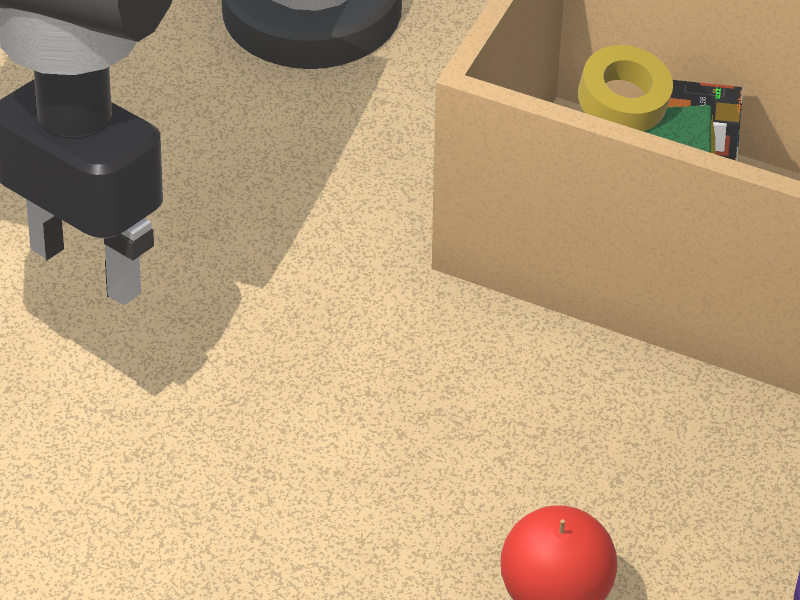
From the camera, how far is point x=336, y=363?
Point x=336, y=363 sits about 1.55 m away.

How far is point x=570, y=202 from me, looking through this camera?
I'd say 1.50 m.

Depth of point x=408, y=163 from the viewer?
1.67 m.

What distance is point x=577, y=3 from the camera at?
I'd say 1.64 m.

In terms of distance to the camera, which is greater: point x=746, y=94 or point x=584, y=581?
The farther one is point x=746, y=94.

What's the range from the camera to point x=582, y=196?
Its depth is about 1.49 m.

Please give distance of point x=577, y=3 from point x=570, y=202.
roughly 0.20 m

